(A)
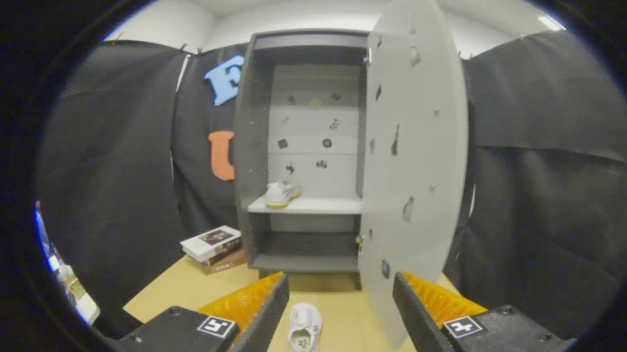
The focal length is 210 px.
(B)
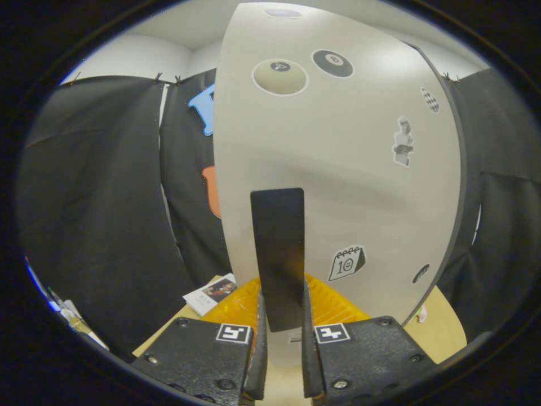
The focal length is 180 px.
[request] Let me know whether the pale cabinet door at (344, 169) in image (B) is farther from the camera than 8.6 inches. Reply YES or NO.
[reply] NO
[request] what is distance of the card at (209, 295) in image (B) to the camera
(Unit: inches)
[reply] 23.3 inches
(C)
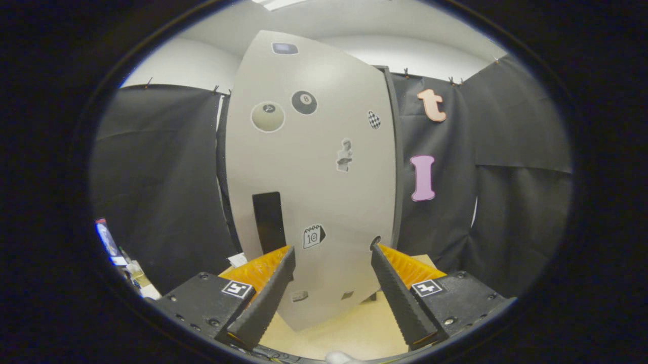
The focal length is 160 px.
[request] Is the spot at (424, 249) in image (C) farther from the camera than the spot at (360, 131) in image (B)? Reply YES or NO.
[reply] YES
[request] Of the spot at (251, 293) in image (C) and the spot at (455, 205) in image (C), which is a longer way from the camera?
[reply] the spot at (455, 205) in image (C)
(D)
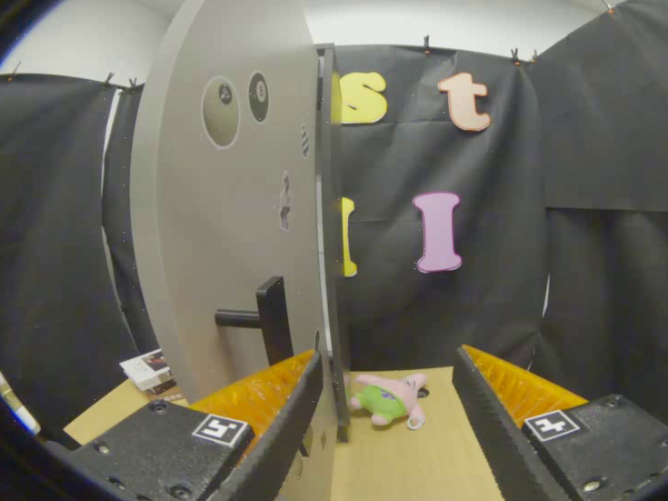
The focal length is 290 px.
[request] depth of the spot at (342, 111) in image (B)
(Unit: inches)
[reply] 5.2 inches
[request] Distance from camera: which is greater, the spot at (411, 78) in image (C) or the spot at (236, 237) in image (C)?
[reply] the spot at (236, 237) in image (C)
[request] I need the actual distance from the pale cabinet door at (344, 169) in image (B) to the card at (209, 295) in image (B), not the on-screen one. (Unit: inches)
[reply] 27.5 inches
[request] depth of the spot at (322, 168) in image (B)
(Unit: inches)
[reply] 5.6 inches
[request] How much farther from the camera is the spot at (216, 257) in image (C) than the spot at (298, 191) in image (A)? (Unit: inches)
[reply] 6.0 inches
